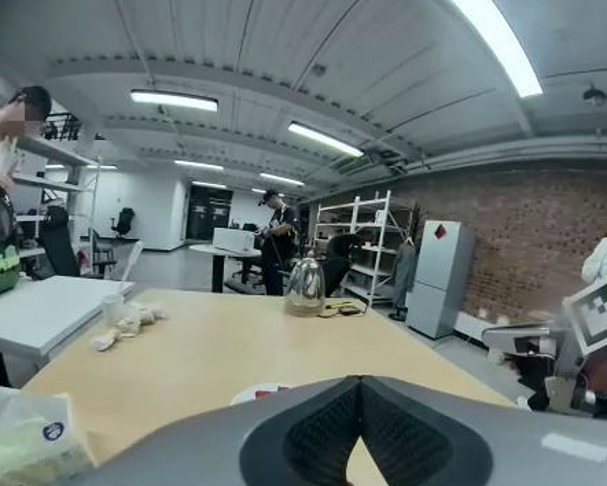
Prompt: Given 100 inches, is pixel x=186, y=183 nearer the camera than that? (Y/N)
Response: N

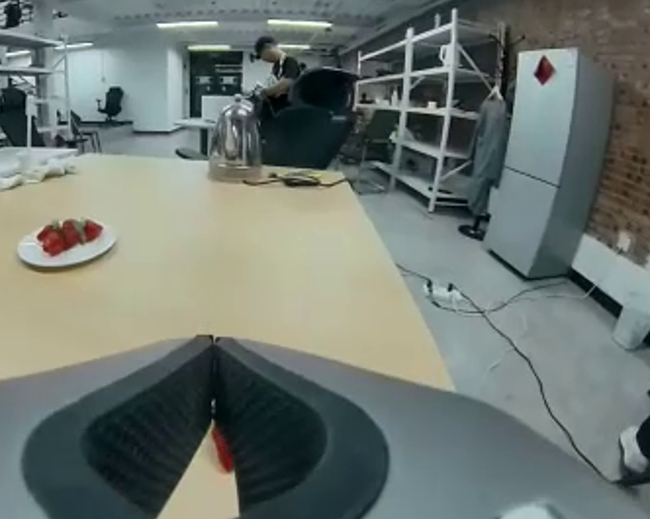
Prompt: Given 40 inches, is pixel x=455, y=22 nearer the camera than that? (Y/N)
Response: N

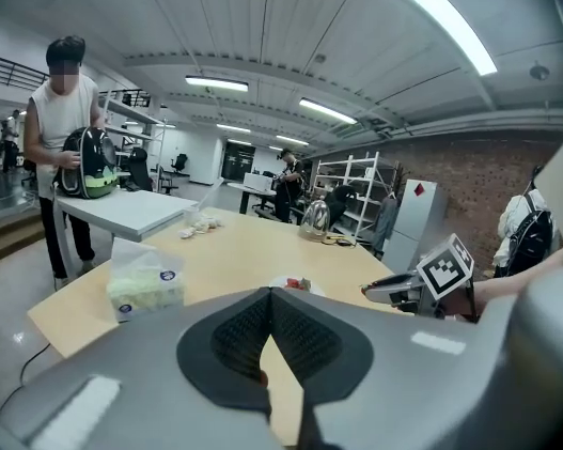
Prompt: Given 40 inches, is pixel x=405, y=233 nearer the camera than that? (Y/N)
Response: N

